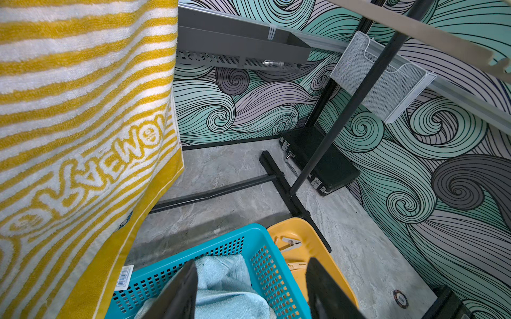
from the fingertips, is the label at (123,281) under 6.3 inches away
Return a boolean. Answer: false
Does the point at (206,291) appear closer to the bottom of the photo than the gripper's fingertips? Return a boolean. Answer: true
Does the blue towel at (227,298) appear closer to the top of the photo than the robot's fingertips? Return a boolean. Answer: false
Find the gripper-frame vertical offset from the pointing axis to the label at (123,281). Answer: down: 8.1 inches
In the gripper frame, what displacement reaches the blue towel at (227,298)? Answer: left: 1.7 inches, then down: 10.5 inches, then forward: 4.9 inches
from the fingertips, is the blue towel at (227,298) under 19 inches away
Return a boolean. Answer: true
